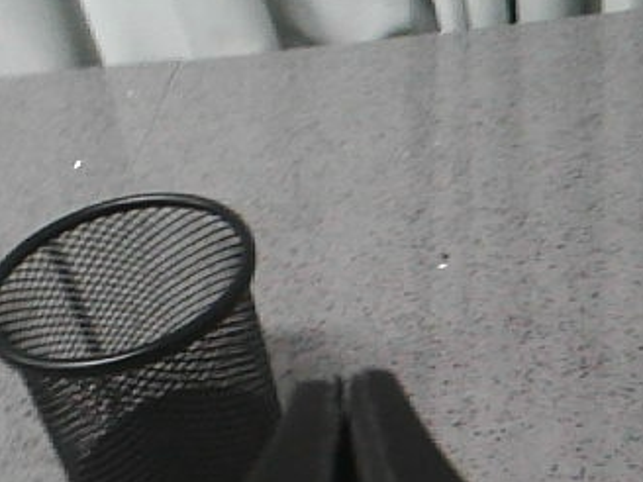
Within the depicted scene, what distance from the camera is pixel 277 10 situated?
68.1cm

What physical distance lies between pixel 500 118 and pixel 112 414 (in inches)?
12.65

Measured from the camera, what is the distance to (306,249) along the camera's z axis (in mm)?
472

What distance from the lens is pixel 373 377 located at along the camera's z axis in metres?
0.113

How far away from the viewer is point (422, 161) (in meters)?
0.520

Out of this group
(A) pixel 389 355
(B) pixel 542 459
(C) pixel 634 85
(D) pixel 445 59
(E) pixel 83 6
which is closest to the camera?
(B) pixel 542 459

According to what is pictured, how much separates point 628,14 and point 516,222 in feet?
0.791

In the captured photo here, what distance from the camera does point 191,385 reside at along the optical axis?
11.84 inches

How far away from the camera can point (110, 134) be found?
0.603 meters

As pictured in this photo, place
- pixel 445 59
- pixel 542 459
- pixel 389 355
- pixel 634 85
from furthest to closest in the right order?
pixel 445 59, pixel 634 85, pixel 389 355, pixel 542 459

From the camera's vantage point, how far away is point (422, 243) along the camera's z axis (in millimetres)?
459

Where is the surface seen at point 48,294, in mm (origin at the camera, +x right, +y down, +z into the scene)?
(-96, 19, 342)

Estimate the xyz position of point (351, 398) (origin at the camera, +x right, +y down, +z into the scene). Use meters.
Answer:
(0.003, 0.017, 0.106)

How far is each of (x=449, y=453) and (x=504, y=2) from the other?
40.0 cm

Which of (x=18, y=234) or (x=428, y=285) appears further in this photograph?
(x=18, y=234)

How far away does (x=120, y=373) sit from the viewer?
28.5 cm

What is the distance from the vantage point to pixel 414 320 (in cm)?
41.6

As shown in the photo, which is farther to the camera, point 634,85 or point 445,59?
point 445,59

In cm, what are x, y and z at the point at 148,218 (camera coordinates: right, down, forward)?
(-6.3, -0.8, 34.9)

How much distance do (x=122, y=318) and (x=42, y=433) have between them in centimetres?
6.8

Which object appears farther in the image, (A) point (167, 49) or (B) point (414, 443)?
(A) point (167, 49)

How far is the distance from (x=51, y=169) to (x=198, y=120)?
0.093m

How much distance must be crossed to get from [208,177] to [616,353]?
25.6 centimetres
